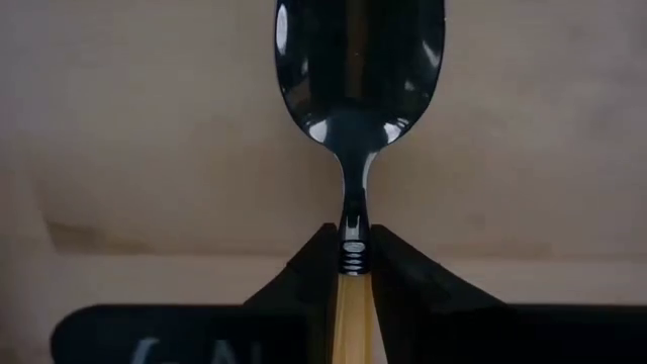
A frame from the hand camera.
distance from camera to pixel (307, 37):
90 mm
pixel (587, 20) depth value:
99 mm
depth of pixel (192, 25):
99 mm
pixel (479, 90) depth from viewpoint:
106 mm
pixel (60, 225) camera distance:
123 mm
